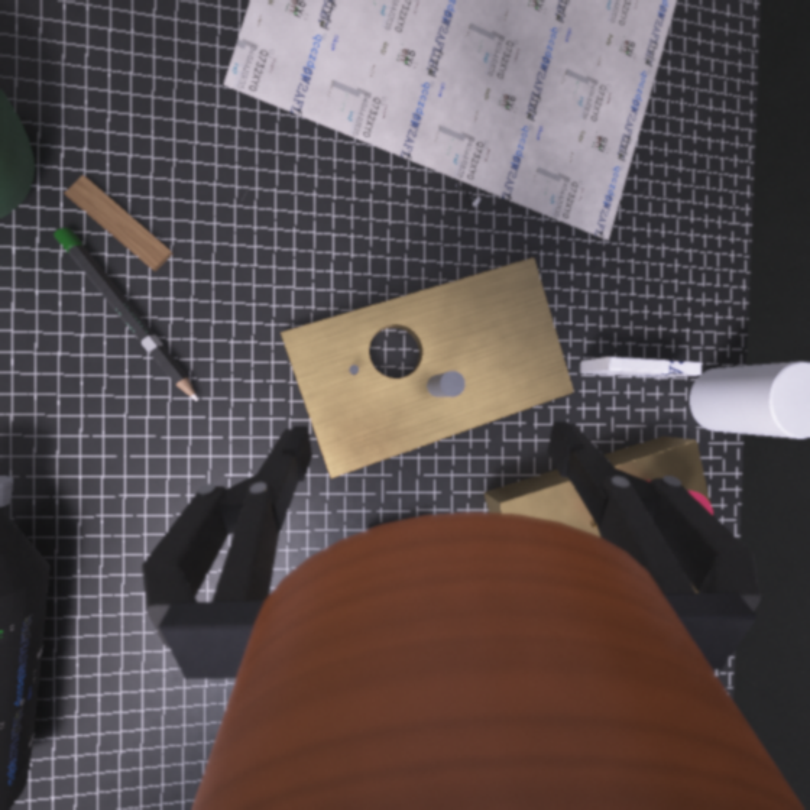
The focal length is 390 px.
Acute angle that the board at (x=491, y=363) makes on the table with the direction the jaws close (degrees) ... 17
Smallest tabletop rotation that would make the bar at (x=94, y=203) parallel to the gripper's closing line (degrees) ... 43
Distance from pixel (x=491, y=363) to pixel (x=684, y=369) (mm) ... 139
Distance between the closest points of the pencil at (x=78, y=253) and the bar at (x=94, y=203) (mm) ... 14
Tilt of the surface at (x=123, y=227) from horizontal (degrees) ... 0
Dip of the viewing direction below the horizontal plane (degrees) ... 81
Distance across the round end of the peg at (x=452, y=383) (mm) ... 16
